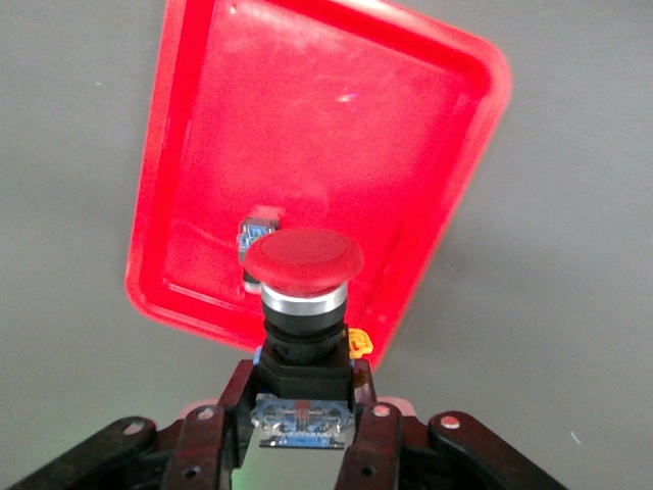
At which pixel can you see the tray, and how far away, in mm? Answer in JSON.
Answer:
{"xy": [408, 153], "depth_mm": 352}

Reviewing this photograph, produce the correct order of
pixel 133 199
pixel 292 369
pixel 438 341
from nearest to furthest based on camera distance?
1. pixel 292 369
2. pixel 133 199
3. pixel 438 341

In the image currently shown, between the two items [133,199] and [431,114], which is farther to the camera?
[133,199]

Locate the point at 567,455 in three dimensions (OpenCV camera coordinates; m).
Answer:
(0.290, 0.251, 0.477)

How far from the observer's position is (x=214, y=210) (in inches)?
15.09

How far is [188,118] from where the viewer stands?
350 millimetres

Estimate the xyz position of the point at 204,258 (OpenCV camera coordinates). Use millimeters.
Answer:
(-128, 10, 404)

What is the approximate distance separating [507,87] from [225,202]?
10.59 inches

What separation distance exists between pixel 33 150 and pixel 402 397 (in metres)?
0.460

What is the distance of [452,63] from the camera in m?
0.315

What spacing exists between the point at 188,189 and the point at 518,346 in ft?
1.239

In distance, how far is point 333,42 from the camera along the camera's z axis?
322mm

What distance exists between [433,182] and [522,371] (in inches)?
9.56

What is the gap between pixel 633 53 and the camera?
31.3cm

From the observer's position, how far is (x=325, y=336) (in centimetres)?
13.9

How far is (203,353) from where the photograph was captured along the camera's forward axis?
45.1 centimetres

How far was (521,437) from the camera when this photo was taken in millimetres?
470

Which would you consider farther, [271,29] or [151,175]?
[151,175]
